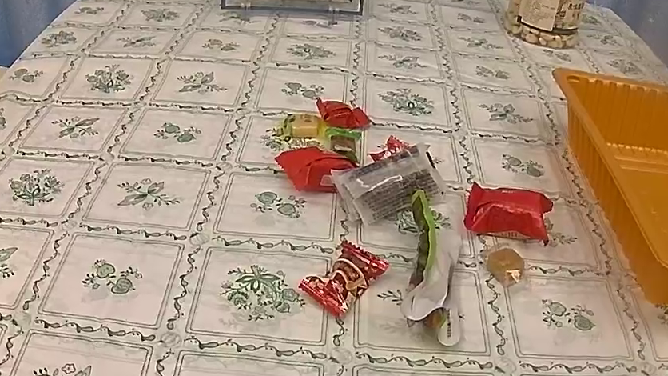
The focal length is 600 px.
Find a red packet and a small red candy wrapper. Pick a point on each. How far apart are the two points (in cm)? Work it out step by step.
Red packet: pixel (335, 114), depth ≈ 51.0 cm
Small red candy wrapper: pixel (495, 211), depth ≈ 42.4 cm
Gap in the image plane ≈ 15.3 cm
Depth gap = 51.0 - 42.4 = 8.6 cm
Total distance = √(gap in the image plane² + depth gap²) = √(15.3² + 8.6²) = 17.6 cm
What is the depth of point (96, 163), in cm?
44.4
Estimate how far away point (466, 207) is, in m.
0.459
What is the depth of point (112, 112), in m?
0.500
